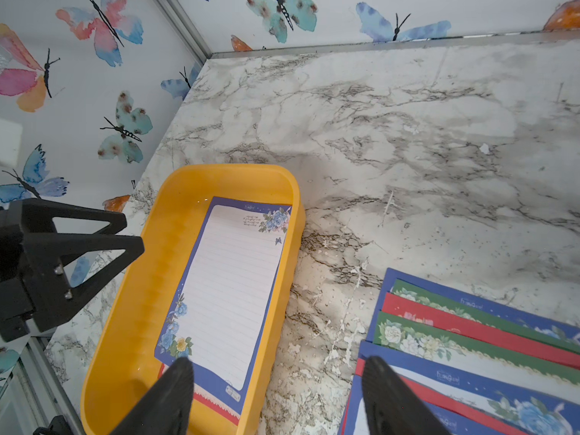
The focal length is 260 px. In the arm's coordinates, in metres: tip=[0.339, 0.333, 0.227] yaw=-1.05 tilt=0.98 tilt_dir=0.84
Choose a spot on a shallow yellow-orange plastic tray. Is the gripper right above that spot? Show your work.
Shallow yellow-orange plastic tray: pixel (125, 364)
Going straight down, the gripper lands at: (358, 364)
Gap right in the picture ≈ -0.323 m
Gap up in the picture ≈ -0.005 m
Picture right, in the arm's axes = (cos(yaw), sin(yaw)) = (cos(-1.05), sin(-1.05)) = (0.498, -0.867)
Picture up, in the arm's axes = (-sin(yaw), cos(yaw)) = (0.867, 0.498)
Move = gap right × picture right + gap up × picture up = -0.323 × (0.498, -0.867) + (-0.005) × (0.867, 0.498) = (-0.165, 0.278) m
Target = tip + move = (0.339, 0.333) + (-0.165, 0.278) = (0.174, 0.611) m
Length of the move = √((-0.165)² + 0.278²) = 0.323 m
Lined up (within 0.02 m)? 0.323 ≥ 0.02, so no
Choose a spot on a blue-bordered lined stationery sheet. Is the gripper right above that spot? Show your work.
Blue-bordered lined stationery sheet: pixel (216, 315)
Going straight down, the gripper lands at: (358, 364)
Gap right in the picture ≈ -0.182 m
Gap up in the picture ≈ 0.055 m
Picture right, in the arm's axes = (cos(yaw), sin(yaw)) = (cos(-1.05), sin(-1.05)) = (0.498, -0.867)
Picture up, in the arm's axes = (-sin(yaw), cos(yaw)) = (0.867, 0.498)
Move = gap right × picture right + gap up × picture up = -0.182 × (0.498, -0.867) + 0.055 × (0.867, 0.498) = (-0.043, 0.185) m
Target = tip + move = (0.339, 0.333) + (-0.043, 0.185) = (0.296, 0.518) m
Length of the move = √((-0.043)² + 0.185²) = 0.190 m
Lined up (within 0.02 m)? 0.190 ≥ 0.02, so no
